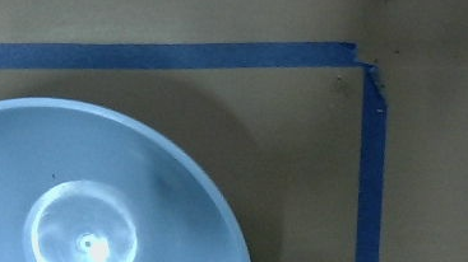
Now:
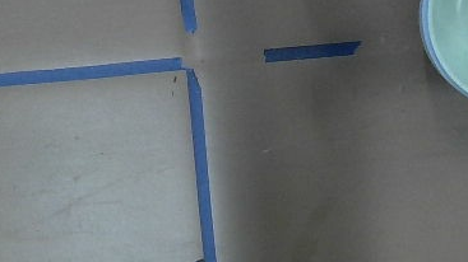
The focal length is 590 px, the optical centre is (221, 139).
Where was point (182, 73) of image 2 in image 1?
[356, 72]
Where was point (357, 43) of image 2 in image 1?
out of view
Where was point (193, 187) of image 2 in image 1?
out of view
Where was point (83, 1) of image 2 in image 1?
out of view
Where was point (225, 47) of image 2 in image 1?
[445, 29]
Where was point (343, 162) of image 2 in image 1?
out of view
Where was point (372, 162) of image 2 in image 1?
out of view
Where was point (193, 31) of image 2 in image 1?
out of view
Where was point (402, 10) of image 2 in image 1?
out of view
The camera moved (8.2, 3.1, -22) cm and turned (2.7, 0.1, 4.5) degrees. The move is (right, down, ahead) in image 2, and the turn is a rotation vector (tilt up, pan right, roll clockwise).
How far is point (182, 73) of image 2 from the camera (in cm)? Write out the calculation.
In image 1: (356, 72)
Lens distortion: small
Corrected for the turn = (356, 72) rotated by (-2.7, -0.1, -4.5) degrees = (350, 90)
Shift in x = 350 - 182 = 168 px
Pixels from centre = 350 - 221 = 129 px
Depth = (focal length * move right - pixels from centre * move ahead) / shift = (590 * 8.2 - 129 * (-22)) / 168 = (4838 - (-2838)) / 168 = 7676 / 168 = 45.7 cm
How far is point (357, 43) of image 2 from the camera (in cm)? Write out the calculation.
In image 1: out of view, so can't triangulate
Estimated depth: about 45.3 cm
